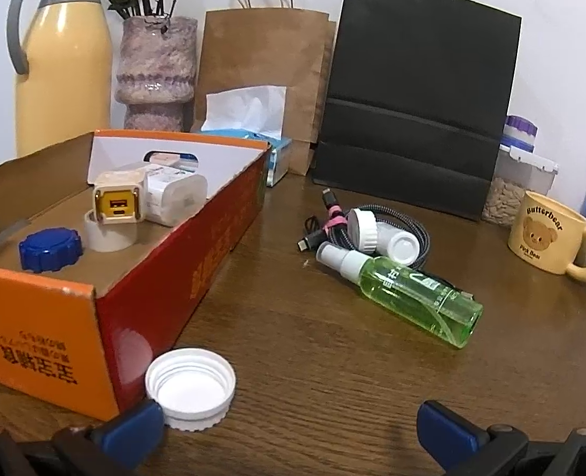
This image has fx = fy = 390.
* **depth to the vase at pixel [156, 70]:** 54.9 centimetres
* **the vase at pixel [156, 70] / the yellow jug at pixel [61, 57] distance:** 17.8 centimetres
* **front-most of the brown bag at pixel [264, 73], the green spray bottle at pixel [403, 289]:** The green spray bottle
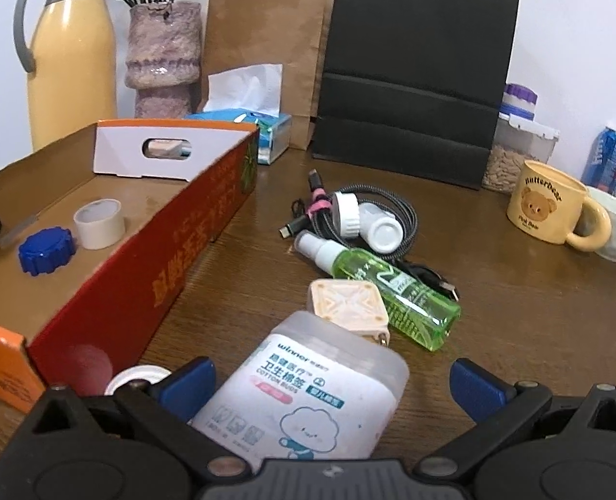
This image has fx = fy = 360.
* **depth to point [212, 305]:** 23.1 centimetres
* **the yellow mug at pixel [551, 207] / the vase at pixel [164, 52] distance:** 59.5 centimetres
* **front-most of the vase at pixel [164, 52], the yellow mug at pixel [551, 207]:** The yellow mug
